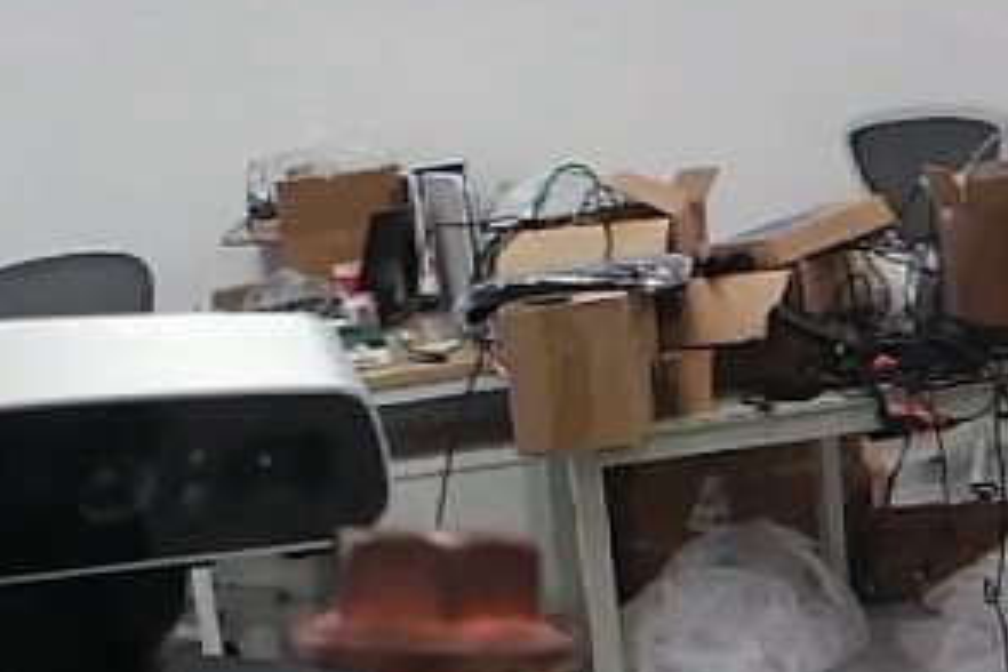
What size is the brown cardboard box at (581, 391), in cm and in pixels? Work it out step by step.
Actual size: about 20.4 cm
Edges: (571, 295), (588, 452)
Apparent size = sqrt((588 - 571)^2 + (452 - 295)^2) = 158 px
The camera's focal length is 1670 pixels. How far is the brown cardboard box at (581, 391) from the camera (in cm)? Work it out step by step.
Depth = focal length * actual size / apparent size = 1670 * 20.4 / 158 = 215.6 cm
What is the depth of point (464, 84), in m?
3.62
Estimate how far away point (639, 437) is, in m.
2.19
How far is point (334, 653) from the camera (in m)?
0.11
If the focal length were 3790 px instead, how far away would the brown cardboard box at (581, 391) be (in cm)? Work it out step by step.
Depth = focal length * actual size / apparent size = 3790 * 20.4 / 158 = 489.3 cm
